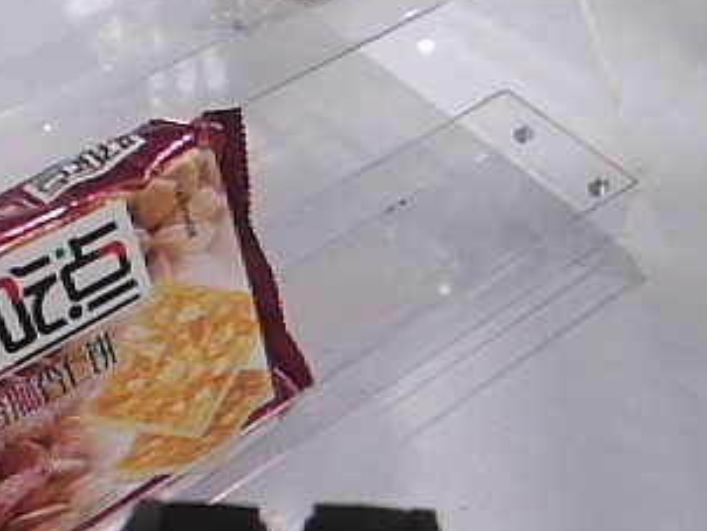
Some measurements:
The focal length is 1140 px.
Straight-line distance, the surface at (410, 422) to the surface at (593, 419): 7.1 centimetres.
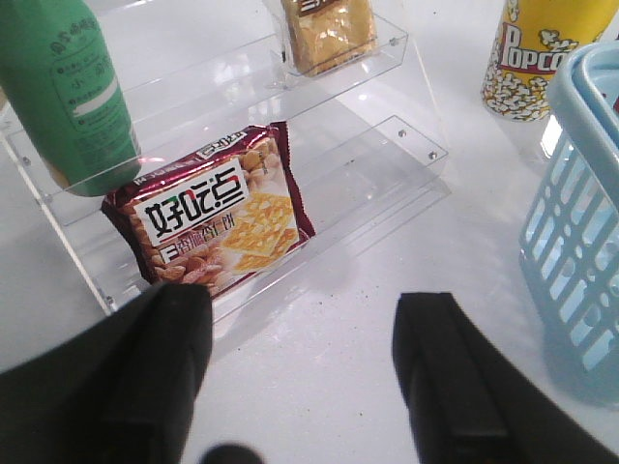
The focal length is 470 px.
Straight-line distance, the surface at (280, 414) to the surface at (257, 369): 3.8 centimetres.
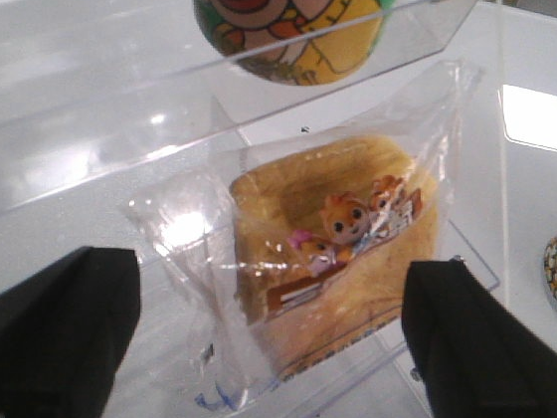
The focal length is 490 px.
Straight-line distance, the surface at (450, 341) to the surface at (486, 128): 41.4 centimetres.
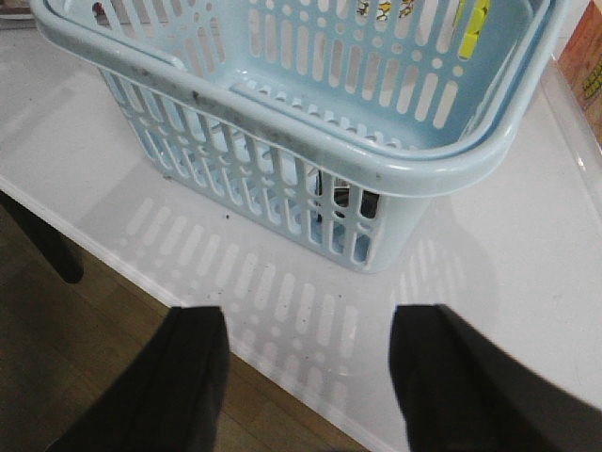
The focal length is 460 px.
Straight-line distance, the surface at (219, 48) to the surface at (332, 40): 12.7 centimetres.
